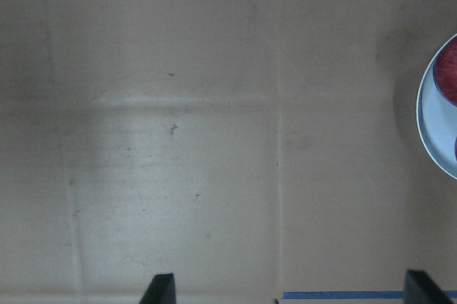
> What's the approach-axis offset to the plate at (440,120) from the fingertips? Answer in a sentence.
The axial distance from the jaws to the plate at (440,120) is 25.3 cm.
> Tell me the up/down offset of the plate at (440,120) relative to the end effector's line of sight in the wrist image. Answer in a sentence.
On the wrist cam picture, the plate at (440,120) is away from where the fingers aim, vertically, by 6.0 cm up.
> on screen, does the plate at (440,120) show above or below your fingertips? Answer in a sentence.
In the shot, the plate at (440,120) is above the fingertips.
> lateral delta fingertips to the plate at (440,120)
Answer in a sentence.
The lateral shift required before the jaws line up with the plate at (440,120) is 18.0 cm right.
